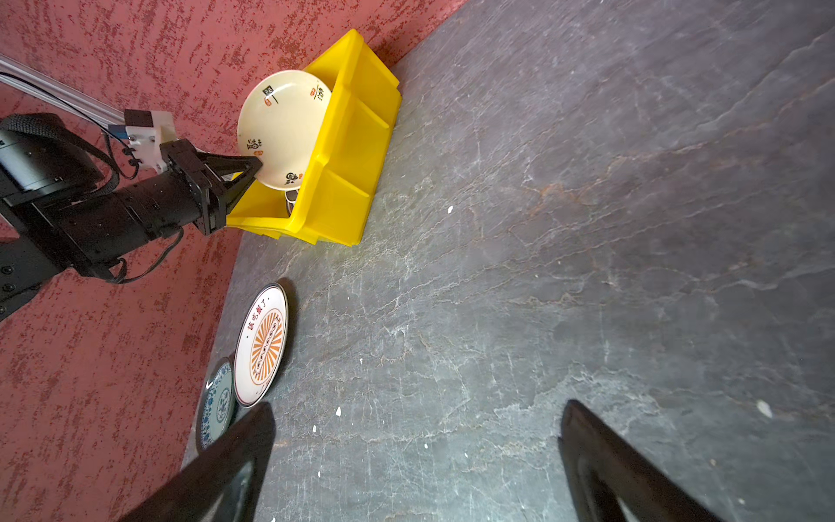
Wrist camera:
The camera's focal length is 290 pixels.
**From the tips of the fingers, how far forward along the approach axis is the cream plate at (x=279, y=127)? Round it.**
0.40 m

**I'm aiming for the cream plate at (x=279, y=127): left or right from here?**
left

